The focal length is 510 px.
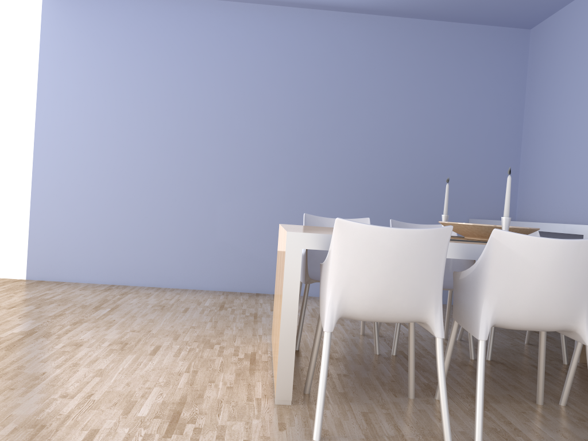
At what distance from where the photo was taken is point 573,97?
4123 mm

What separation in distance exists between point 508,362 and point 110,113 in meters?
3.85

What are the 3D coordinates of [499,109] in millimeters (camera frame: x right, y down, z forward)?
(1980, -1069, 4899)

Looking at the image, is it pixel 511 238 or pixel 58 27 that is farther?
pixel 58 27

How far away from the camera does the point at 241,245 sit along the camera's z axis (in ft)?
15.7

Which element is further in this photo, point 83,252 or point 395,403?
point 83,252

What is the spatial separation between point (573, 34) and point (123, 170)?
13.3 ft

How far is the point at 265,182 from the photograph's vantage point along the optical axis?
4.78m

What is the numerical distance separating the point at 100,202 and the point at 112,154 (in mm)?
457

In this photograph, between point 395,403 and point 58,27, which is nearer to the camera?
point 395,403

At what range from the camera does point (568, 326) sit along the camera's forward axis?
1.97m

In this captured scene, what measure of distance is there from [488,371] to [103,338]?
2.17 metres

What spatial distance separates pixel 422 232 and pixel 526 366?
164 cm

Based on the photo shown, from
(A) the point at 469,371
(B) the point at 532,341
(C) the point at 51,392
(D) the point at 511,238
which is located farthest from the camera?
(B) the point at 532,341

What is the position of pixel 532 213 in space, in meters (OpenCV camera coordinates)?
(2.17, -0.06, 4.63)

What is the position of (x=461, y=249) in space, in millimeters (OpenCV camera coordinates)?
(703, 122, 2138)

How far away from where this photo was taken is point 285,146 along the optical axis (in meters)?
4.78

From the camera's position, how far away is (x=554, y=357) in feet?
10.5

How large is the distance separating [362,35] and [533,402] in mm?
3590

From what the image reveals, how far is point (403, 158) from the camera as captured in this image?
4.85 m

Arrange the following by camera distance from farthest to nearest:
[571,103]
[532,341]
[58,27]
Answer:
1. [58,27]
2. [571,103]
3. [532,341]

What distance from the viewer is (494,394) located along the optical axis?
7.92ft

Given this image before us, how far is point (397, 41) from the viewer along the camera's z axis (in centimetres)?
482
